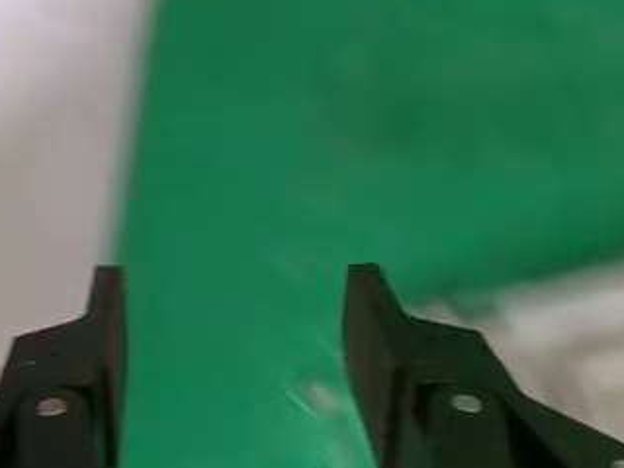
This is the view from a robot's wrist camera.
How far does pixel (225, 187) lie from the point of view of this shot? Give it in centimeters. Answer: 32.0 centimeters from the camera.
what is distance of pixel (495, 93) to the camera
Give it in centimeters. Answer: It's 30.1 centimeters away.
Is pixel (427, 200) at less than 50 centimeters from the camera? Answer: yes
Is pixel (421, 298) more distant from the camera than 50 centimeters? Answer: no
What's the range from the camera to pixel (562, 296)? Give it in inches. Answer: Roughly 10.5 inches from the viewpoint.
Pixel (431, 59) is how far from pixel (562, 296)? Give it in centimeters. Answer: About 9.9 centimeters.
